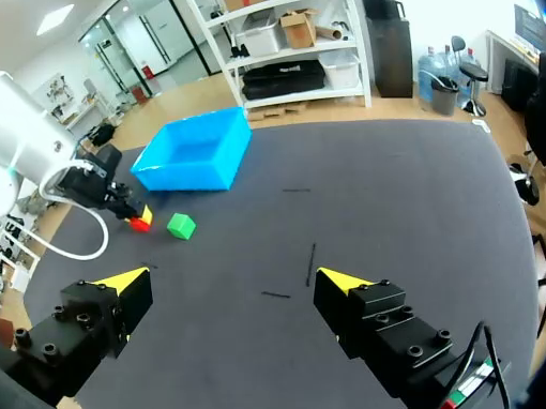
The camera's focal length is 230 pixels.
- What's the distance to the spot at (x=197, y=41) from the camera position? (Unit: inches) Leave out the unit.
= 112.6
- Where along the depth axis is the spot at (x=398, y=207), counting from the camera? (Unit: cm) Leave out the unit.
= 28.4
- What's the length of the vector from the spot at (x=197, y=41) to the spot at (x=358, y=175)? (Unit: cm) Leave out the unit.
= 387.2
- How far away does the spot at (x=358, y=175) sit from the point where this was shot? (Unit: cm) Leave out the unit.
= 33.8
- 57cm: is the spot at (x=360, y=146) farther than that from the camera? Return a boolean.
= false
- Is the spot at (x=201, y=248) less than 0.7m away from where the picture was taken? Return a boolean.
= true
